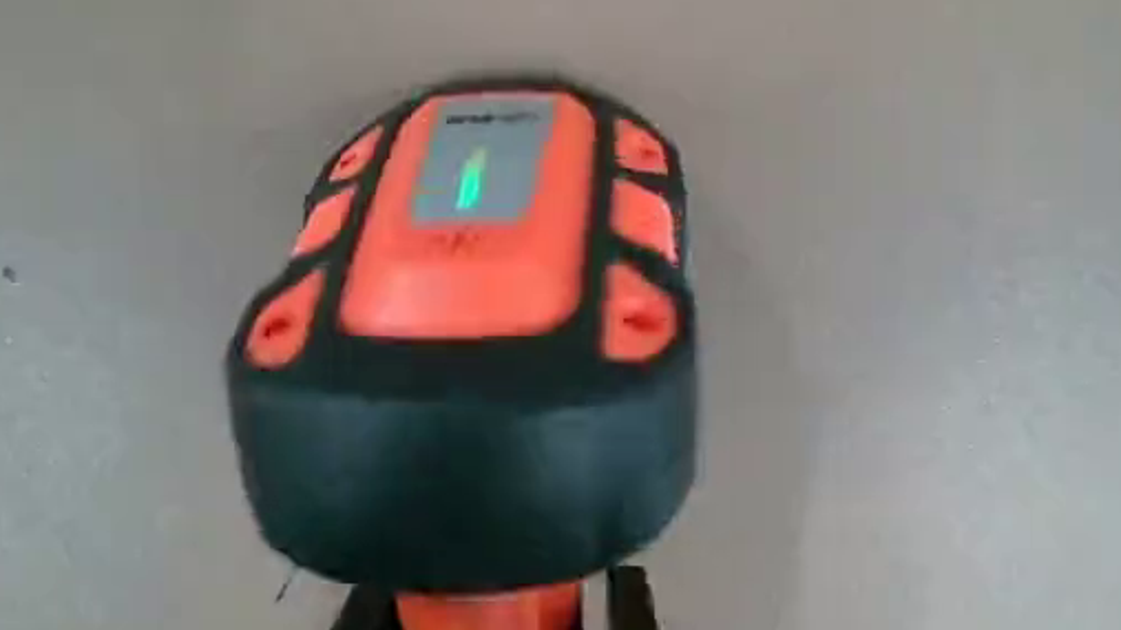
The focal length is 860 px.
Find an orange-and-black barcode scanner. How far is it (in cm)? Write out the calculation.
Location: (461, 368)
Edge pixels: (241, 459), (692, 451)
Span in pixels = sqrt((692 - 241)**2 + (459 - 451)**2) = 451 px
Actual span ~ 5.6 cm
Distance = focal length * actual span / span in pixels = 860 * 5.6 / 451 = 10.7 cm
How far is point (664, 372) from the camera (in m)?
0.104
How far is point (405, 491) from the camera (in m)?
0.101
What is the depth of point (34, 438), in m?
0.204
